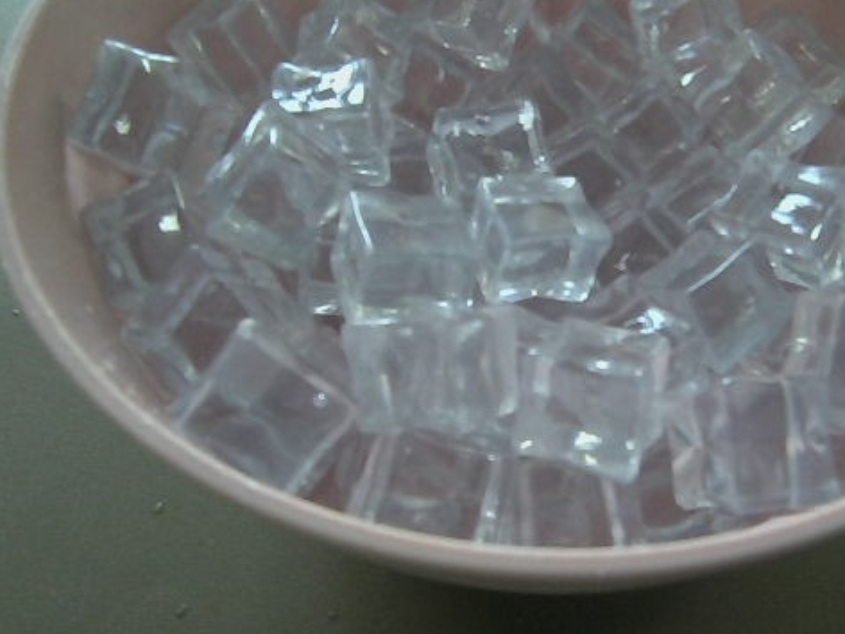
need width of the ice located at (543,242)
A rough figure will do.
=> 0.03 m.
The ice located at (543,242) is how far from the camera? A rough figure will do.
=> 0.17 m.
